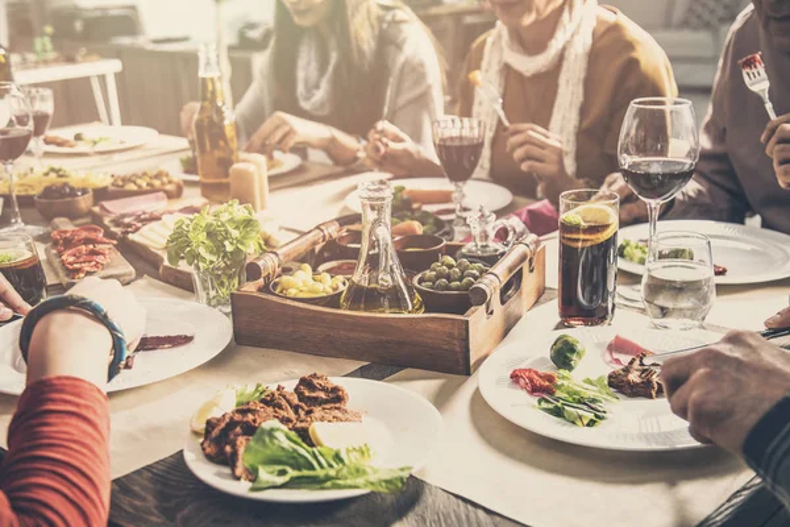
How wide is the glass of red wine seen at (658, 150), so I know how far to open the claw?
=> Around 0.10 meters
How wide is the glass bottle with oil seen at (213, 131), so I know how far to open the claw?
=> Around 0.07 meters
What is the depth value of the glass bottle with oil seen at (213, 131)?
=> Around 2.18 meters
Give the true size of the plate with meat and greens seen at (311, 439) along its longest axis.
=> Around 0.24 meters
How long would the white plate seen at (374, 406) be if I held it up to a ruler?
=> Around 0.24 meters
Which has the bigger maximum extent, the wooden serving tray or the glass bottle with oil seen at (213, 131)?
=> The wooden serving tray
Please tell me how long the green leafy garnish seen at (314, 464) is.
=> Around 0.15 meters
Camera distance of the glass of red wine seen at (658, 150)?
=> Around 1.56 meters
